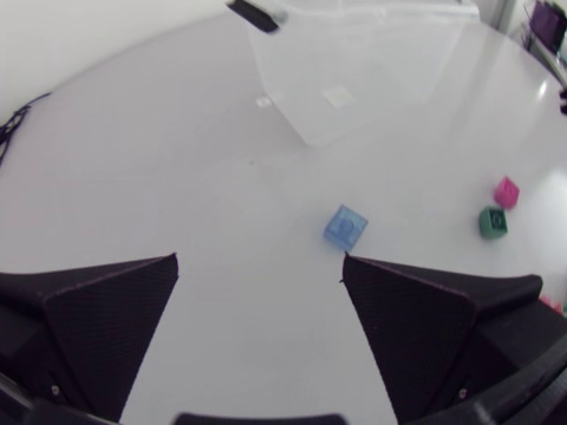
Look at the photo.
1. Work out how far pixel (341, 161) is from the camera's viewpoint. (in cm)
It's about 30.6 cm away.
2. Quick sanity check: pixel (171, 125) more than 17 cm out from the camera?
yes
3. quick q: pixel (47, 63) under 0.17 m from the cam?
no
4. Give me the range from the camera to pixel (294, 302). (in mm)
239 mm.
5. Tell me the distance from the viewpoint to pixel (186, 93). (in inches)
The camera is 14.8 in from pixel (186, 93).
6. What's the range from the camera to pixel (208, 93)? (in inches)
Around 14.6 in.
